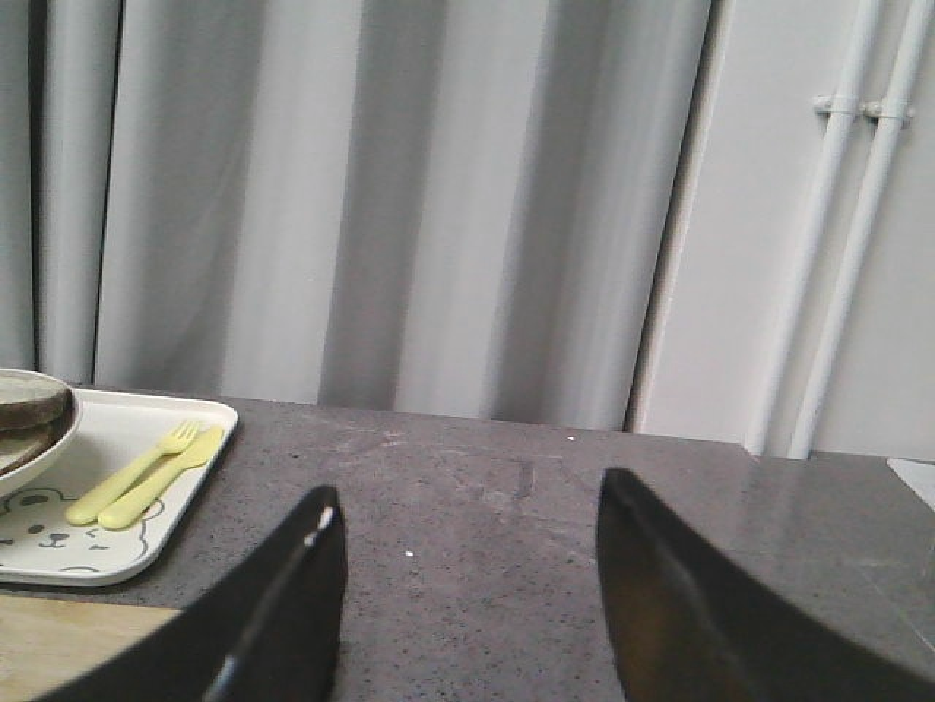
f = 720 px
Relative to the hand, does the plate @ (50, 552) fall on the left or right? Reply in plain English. To reach the plate @ (50, 552), the hand has to go left.
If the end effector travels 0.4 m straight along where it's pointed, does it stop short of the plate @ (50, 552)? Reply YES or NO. NO.
